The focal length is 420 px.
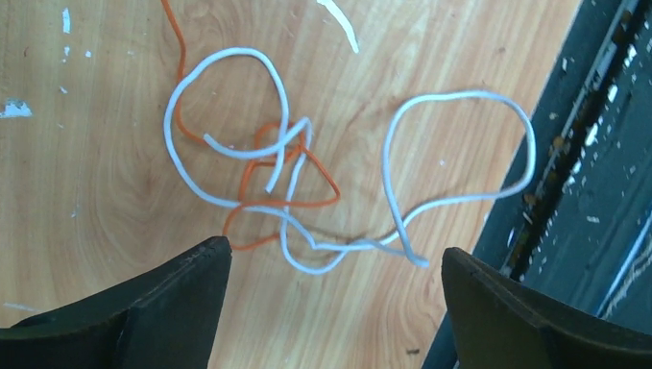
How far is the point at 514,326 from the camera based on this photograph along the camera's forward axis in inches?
3.37

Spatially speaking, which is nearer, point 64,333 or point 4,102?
point 64,333

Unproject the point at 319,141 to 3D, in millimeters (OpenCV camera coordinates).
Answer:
(-3, -20, 195)

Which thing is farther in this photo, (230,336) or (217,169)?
(230,336)

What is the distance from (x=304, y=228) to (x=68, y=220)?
10.7 cm

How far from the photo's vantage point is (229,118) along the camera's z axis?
7.29 inches

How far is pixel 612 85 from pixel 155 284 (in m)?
0.237

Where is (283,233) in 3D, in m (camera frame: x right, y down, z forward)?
(-0.021, 0.025, 0.205)

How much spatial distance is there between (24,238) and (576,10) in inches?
10.90

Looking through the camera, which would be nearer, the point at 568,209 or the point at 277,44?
the point at 277,44

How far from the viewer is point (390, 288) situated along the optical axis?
0.226 metres

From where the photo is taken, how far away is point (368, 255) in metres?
0.218

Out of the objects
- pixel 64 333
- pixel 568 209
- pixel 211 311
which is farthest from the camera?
pixel 568 209

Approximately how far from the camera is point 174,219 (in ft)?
0.638

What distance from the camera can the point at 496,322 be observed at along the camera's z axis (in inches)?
3.75

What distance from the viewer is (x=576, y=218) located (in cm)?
23.4

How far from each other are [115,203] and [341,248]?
10.8cm

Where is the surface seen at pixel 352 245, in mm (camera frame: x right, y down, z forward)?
(14, 31, 212)

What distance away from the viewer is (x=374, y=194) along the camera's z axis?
0.682ft

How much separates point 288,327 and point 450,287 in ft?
0.381

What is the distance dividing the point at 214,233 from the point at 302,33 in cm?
10.1

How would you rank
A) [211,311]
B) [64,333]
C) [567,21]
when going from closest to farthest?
1. [64,333]
2. [211,311]
3. [567,21]

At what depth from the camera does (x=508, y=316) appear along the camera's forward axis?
89 millimetres
